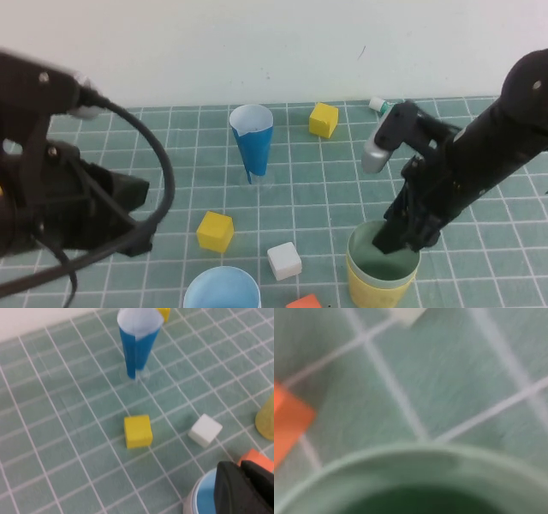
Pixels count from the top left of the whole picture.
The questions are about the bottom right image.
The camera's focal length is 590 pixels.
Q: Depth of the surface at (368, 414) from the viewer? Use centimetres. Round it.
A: 23
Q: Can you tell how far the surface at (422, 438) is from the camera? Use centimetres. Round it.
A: 23
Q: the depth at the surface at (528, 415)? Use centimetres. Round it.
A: 22
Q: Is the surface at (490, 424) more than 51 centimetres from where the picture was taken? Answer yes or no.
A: No
